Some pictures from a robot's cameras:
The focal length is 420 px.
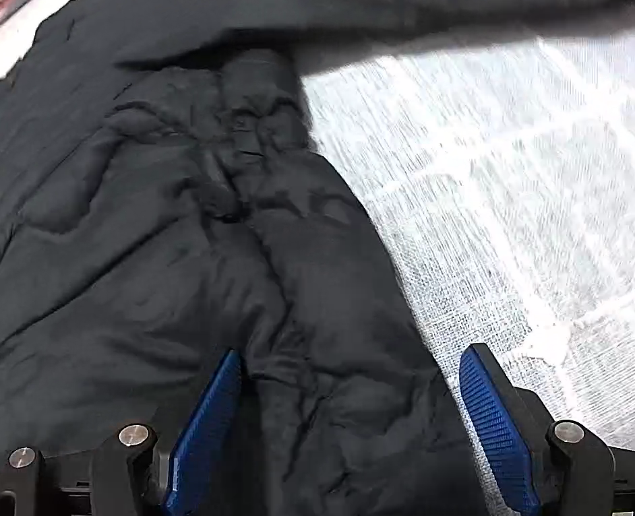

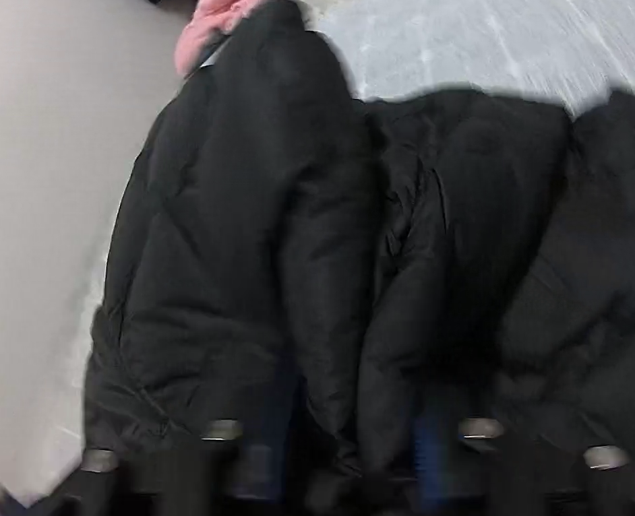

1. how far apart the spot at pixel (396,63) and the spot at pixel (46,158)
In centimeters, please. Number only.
138.7
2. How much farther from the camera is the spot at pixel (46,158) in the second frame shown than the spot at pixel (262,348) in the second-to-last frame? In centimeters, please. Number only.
110.5
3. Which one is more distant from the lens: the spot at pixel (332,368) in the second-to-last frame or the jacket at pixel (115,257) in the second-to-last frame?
jacket at pixel (115,257) in the second-to-last frame
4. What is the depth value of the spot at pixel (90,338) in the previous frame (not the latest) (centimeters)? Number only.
12.2
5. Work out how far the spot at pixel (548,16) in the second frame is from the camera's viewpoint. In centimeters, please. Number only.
22.7
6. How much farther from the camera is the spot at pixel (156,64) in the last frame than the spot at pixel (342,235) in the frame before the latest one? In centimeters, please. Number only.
155.1
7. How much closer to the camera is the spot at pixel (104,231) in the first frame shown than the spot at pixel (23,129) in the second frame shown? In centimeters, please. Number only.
100.9
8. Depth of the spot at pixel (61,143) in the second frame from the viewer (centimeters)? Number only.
127.1
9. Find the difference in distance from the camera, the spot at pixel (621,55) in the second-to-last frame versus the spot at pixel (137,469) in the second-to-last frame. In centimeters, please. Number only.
7.9
